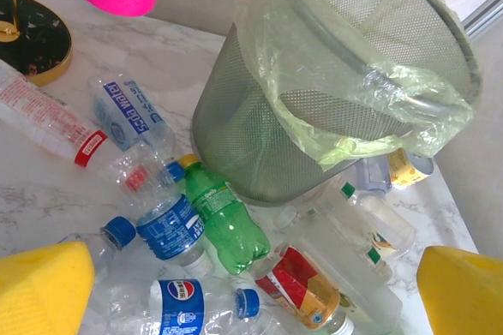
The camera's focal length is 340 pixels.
- Which way is the green bottle @ (240, 242) from the gripper, left or right?
- left
- If the end effector travels 0.1 metres straight along where it's pointed, does it stop short of the green bottle @ (240, 242)? (yes/no)
- yes
